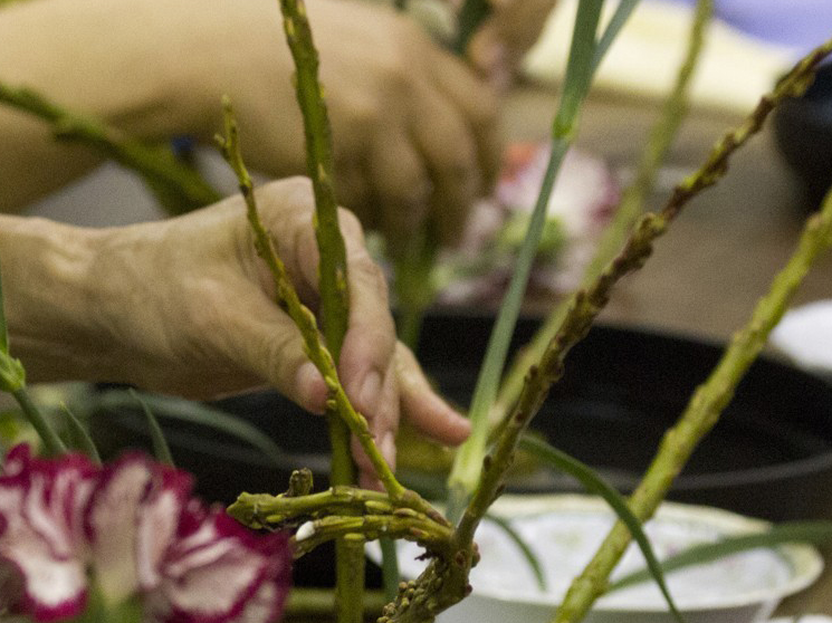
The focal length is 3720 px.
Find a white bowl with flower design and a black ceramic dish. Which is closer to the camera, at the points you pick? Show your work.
White bowl with flower design: at (618, 614), depth ≈ 119.1 cm
Black ceramic dish: at (592, 421), depth ≈ 149.3 cm
Compare the depths: 119.1 < 149.3
Closer: white bowl with flower design
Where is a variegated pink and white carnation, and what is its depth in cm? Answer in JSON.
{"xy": [112, 558], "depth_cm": 75.4}
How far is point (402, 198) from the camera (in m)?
1.427
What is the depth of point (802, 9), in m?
2.220
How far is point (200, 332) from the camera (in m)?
1.080
